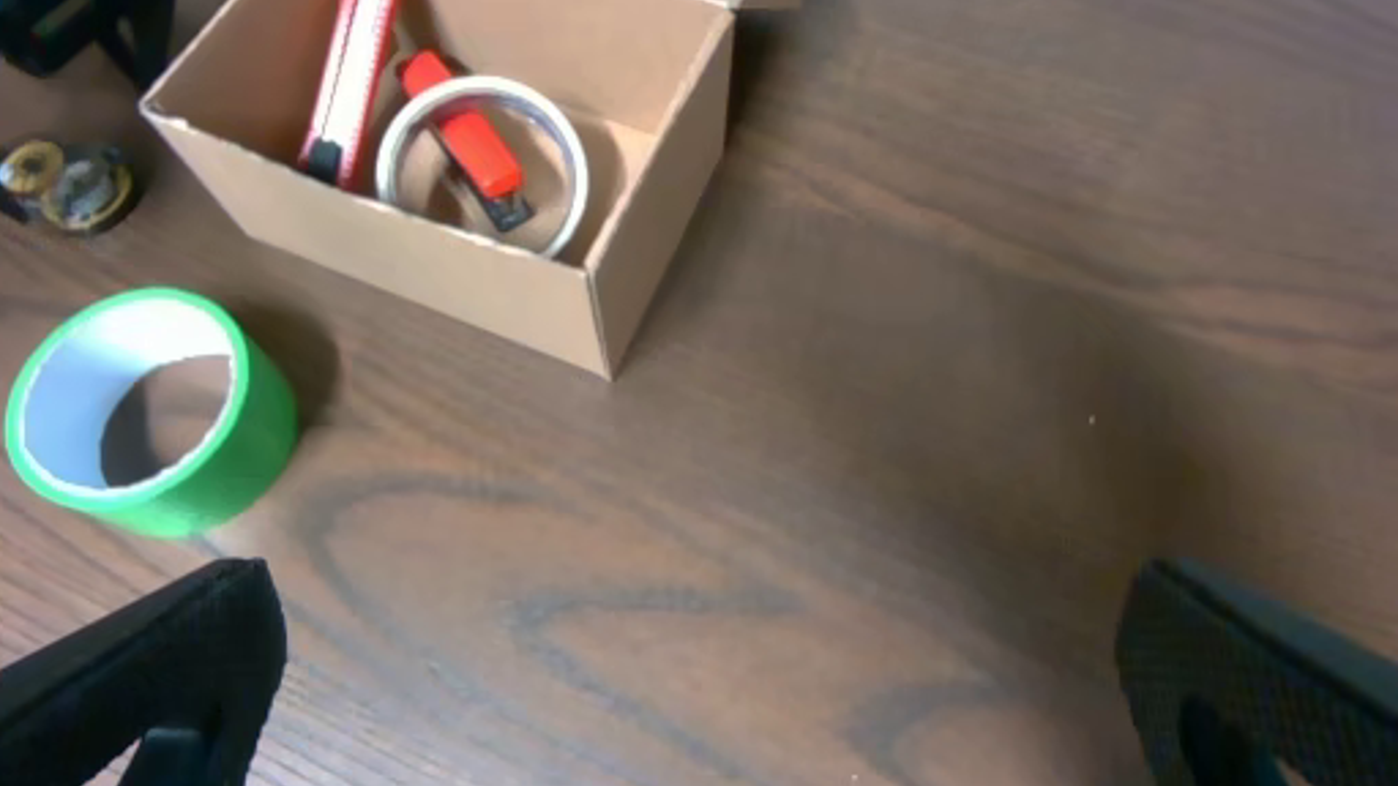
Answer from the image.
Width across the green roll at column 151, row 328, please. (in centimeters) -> 10.0 cm or so.
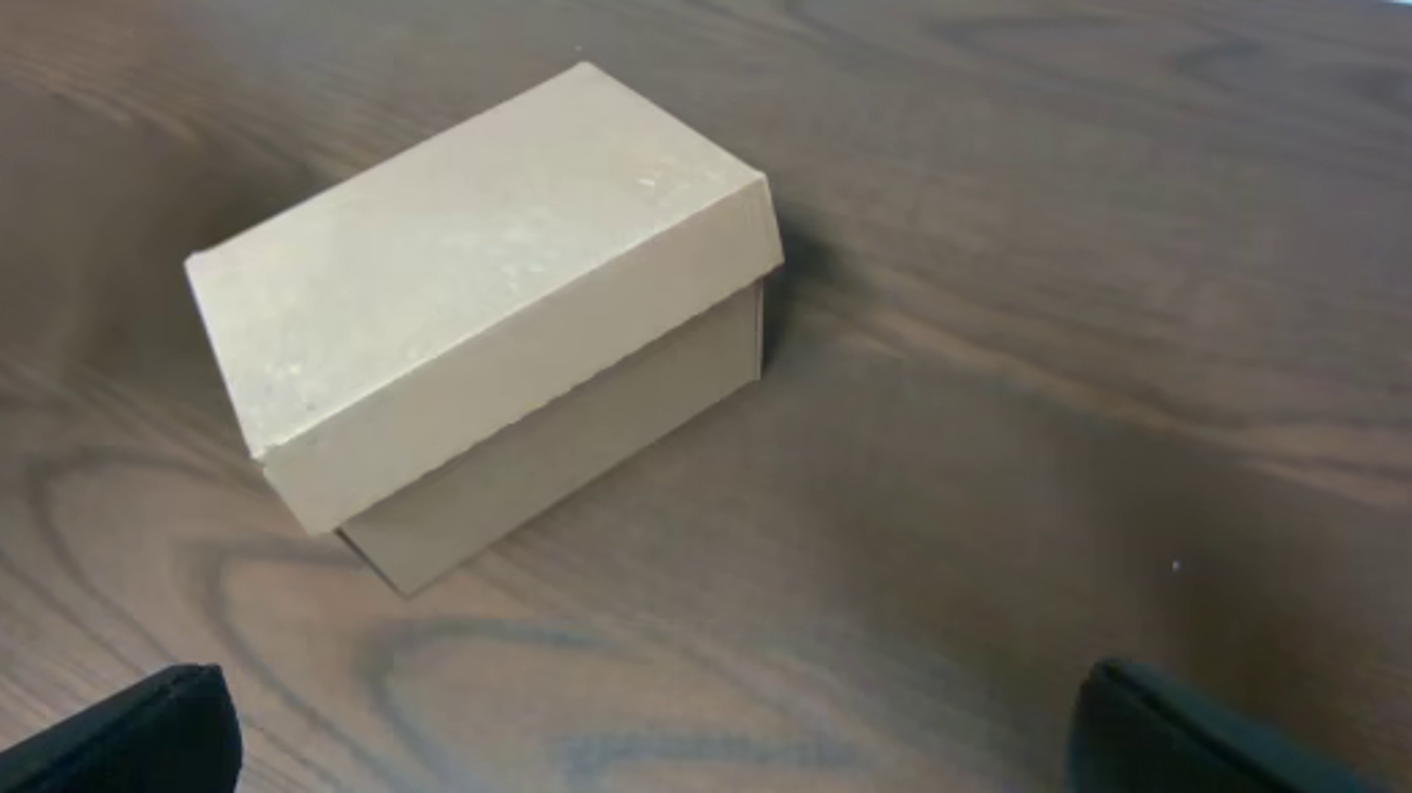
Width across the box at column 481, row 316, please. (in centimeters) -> 19.4 cm or so.
